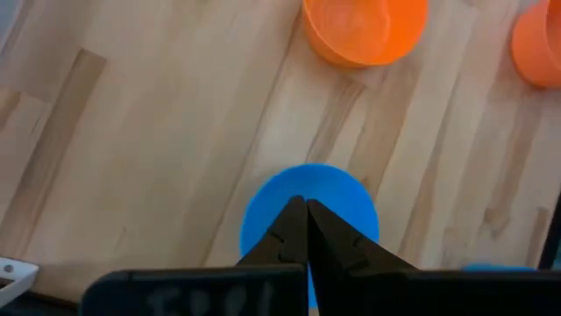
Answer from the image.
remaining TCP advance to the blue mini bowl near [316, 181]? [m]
Looks like 0.127 metres.
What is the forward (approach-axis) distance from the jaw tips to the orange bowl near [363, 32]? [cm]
22.0 centimetres more.
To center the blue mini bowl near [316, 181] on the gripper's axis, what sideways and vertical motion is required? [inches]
The gripper should go 0.7 inches right and 1.8 inches down.
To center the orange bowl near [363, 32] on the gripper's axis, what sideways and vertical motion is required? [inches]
The alignment correction needed for the orange bowl near [363, 32] in the gripper's own frame is 2.8 inches right and 3.2 inches up.
